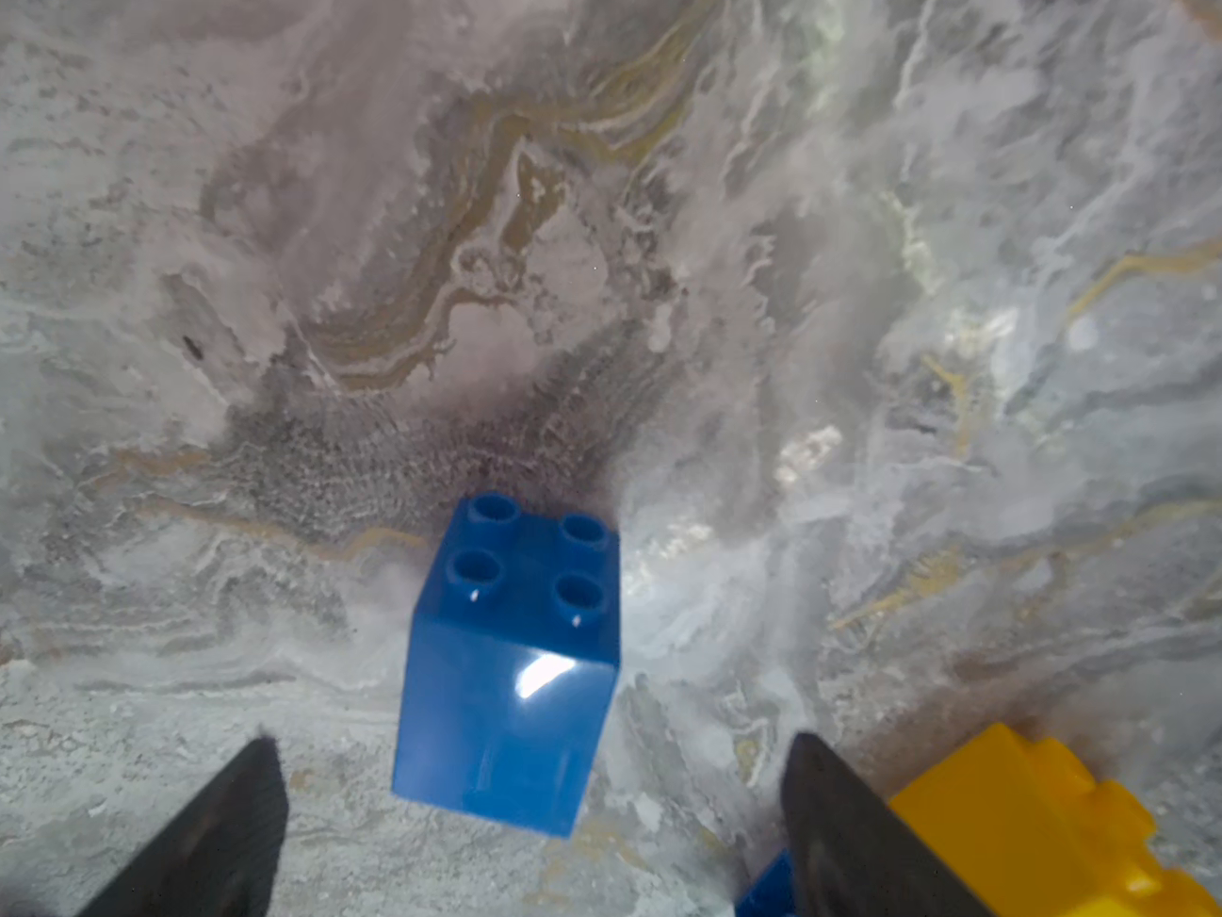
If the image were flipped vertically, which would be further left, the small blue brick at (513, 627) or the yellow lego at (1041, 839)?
the small blue brick
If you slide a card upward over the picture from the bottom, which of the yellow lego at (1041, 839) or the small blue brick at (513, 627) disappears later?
the small blue brick
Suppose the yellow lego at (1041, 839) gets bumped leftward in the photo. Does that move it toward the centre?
yes
